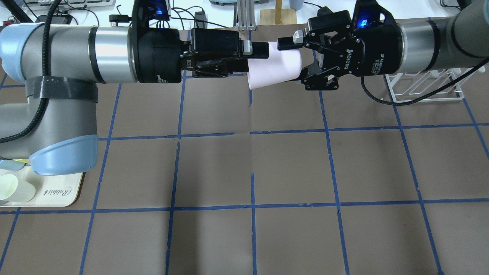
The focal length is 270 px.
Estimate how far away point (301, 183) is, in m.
0.804
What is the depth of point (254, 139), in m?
0.872
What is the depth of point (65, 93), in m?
0.323
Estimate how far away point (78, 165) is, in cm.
33.5
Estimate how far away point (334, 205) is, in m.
0.774
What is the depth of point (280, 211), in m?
0.775
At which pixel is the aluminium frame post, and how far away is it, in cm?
(246, 8), 97.4 cm
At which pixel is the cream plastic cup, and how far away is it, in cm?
(8, 183), 80.4 cm
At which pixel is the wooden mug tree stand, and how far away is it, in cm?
(277, 15), 114.1 cm
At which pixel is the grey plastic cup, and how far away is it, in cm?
(26, 191), 79.7 cm
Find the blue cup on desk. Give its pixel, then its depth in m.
(295, 5), 1.181 m
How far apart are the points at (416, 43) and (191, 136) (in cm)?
68.1
